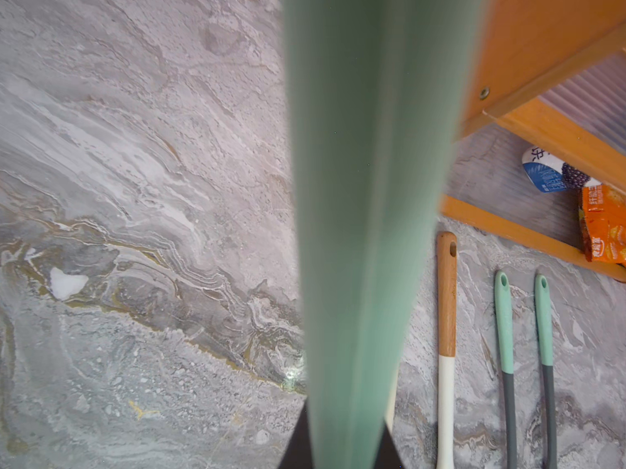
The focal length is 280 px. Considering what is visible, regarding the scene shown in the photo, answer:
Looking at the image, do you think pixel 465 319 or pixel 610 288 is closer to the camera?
pixel 465 319

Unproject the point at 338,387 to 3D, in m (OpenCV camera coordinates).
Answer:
(0.007, 0.035, 0.070)

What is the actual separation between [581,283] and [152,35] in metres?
0.61

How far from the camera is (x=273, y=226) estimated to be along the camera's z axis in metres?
0.26

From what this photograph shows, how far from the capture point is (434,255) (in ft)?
1.02

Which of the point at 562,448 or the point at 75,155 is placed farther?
the point at 562,448

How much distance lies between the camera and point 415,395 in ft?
0.92

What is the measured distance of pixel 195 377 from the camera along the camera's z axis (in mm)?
223

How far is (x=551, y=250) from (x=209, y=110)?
43.8 cm

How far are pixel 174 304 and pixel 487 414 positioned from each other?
0.35 meters

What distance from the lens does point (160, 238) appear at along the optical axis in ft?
0.75

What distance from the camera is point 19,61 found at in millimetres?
215

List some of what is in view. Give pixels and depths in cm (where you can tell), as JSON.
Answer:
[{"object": "wood-handled cream turner", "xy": [447, 295], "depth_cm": 29.1}, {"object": "mint-handled utensil", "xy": [369, 200]}]

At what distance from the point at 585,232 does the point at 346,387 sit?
476 millimetres

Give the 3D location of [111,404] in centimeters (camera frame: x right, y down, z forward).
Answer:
(-13.6, 10.8, 20.6)

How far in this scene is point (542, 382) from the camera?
342 millimetres

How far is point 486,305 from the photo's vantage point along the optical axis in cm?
32.8

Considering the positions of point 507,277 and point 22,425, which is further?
point 507,277
